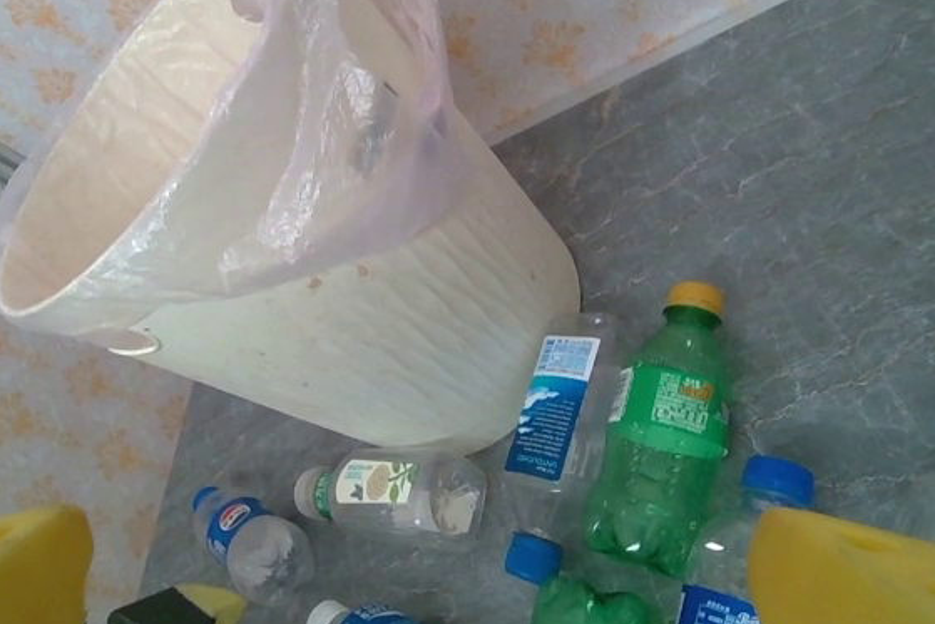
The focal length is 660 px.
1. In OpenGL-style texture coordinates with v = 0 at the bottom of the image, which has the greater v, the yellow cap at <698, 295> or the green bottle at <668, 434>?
the yellow cap
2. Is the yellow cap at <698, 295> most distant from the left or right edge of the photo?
left
